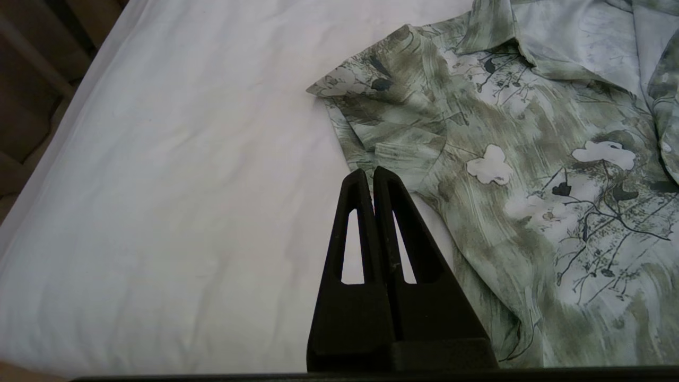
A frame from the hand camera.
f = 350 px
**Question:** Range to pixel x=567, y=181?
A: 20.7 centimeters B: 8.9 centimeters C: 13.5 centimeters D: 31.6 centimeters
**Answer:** D

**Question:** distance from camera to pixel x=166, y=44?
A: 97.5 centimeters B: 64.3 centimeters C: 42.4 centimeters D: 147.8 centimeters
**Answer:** C

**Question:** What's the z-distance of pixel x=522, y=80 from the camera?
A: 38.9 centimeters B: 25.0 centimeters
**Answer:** A

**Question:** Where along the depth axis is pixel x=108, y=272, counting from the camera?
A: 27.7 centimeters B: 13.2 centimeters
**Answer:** A

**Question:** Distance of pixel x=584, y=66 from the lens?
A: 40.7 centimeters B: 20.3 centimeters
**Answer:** A

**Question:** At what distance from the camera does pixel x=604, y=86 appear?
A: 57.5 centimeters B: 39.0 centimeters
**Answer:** B

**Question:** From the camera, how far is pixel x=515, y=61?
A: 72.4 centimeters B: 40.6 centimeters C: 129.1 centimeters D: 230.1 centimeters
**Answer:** B

